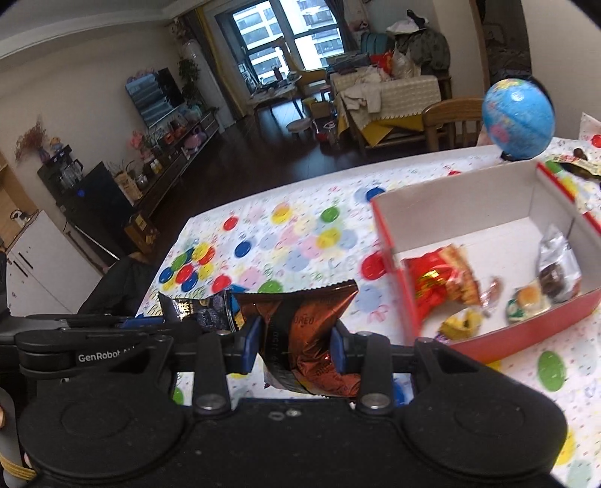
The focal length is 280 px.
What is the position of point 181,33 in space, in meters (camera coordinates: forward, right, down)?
(3.282, -1.888, -3.729)

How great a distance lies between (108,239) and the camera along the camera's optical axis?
2022 millimetres

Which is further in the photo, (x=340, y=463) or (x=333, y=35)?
(x=333, y=35)

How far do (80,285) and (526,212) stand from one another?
2361 millimetres

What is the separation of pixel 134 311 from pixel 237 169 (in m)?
2.426

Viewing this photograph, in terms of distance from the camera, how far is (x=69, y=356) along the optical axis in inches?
4.14

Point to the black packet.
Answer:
[195,309]

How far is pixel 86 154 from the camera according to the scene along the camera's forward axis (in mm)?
2058

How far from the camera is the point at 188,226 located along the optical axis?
2.319 feet

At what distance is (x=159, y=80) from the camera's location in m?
3.148

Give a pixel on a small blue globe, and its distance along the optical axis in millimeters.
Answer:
(518, 120), 282 millimeters

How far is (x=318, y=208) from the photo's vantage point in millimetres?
557

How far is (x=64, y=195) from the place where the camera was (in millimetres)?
1695

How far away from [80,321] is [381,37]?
11.760 ft

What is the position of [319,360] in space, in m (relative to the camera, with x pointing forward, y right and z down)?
(0.126, 0.011, 0.050)

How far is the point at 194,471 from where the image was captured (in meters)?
0.036

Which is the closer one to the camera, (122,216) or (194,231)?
(194,231)

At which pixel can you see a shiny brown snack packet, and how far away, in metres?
[300,322], 0.129 metres

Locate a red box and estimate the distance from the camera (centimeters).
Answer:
(397,270), 25.9 centimeters

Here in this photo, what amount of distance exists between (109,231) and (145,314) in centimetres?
197.7

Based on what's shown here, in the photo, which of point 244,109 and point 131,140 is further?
point 244,109
